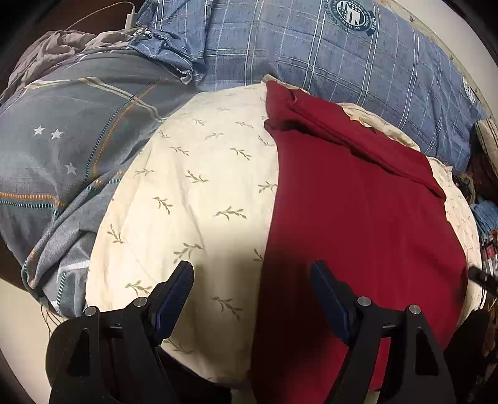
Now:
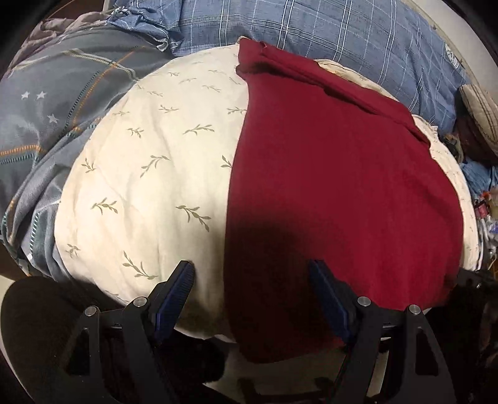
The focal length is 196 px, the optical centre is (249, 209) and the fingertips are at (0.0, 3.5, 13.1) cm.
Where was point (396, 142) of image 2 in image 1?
[414, 206]
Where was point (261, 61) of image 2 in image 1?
[291, 118]
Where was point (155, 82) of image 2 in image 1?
[180, 130]
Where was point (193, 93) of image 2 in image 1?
[221, 151]
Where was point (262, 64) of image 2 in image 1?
[292, 121]
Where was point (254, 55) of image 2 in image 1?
[283, 108]
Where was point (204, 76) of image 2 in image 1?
[231, 130]
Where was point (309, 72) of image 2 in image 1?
[338, 131]
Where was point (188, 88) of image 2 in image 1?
[216, 145]
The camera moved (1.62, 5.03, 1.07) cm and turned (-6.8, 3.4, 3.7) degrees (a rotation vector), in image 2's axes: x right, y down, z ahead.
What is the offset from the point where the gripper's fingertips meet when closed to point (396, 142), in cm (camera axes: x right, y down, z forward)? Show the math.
Same point in image 1: (414, 206)
Lens distortion: too large to triangulate
Depth ~ 19.9 cm
Right of the camera ~ 20.2 cm
Down from the camera ~ -9.3 cm
Offset = (right, down, depth) - fingertips = (20.2, -9.3, 19.9) - (0.0, 3.5, 13.1) = (20.2, -12.8, 6.8) cm
Would closing now pinch that exact spot? no
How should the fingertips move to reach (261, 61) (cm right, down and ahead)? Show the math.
Same point in image 1: (291, 118)
Lens distortion: too large to triangulate
Depth ~ 20.7 cm
Right of the camera ~ 1.6 cm
Down from the camera ~ -20.1 cm
Offset = (right, down, depth) - fingertips = (1.6, -20.1, 20.7) - (0.0, 3.5, 13.1) = (1.6, -23.6, 7.6) cm
Would closing now pinch that exact spot? no
